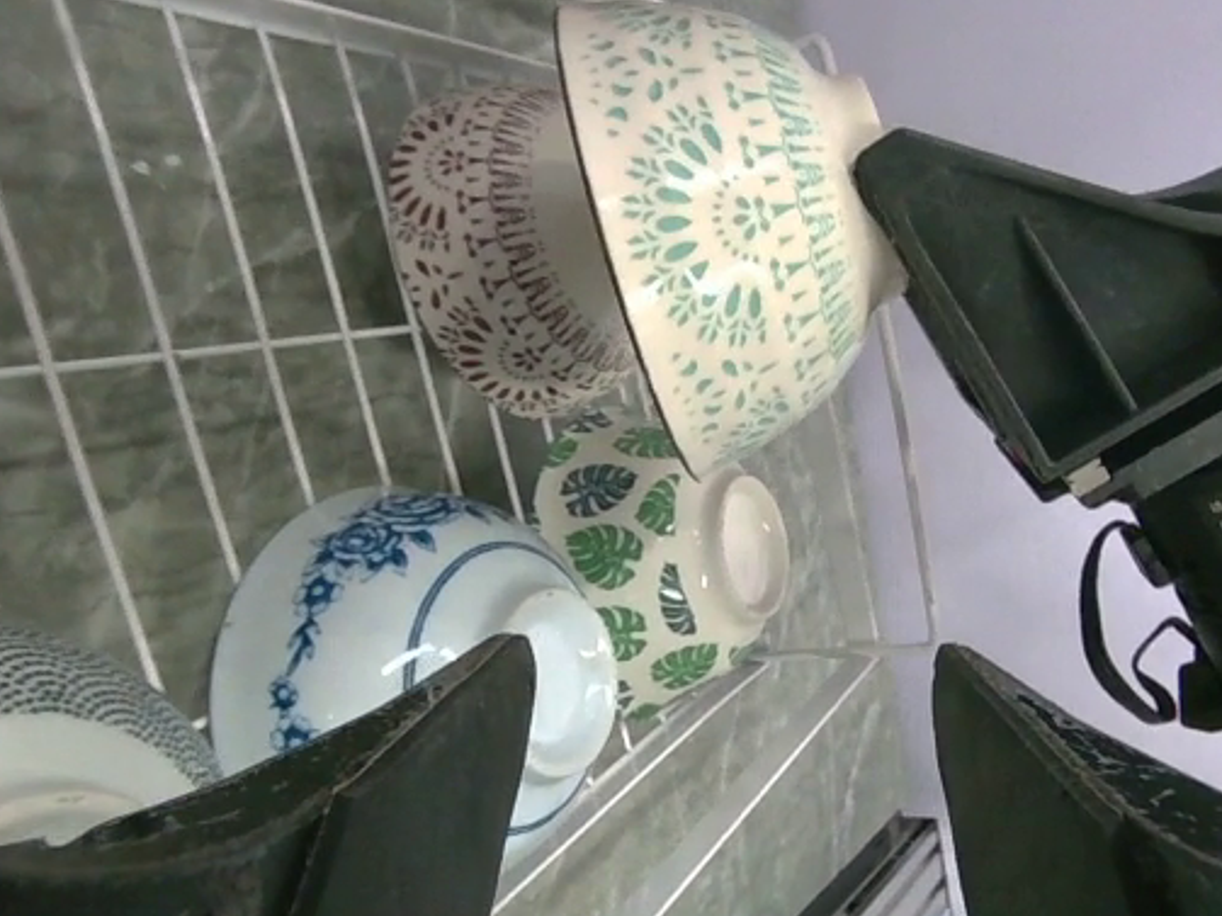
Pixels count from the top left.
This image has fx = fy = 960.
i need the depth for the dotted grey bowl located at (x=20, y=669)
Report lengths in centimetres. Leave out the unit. 15.7
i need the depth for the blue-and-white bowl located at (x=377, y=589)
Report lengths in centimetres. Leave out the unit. 22.3
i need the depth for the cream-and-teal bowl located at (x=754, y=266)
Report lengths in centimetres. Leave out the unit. 18.9
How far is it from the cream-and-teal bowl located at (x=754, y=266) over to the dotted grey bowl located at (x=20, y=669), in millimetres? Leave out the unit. 148
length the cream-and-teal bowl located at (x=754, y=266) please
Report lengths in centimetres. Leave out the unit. 8.8
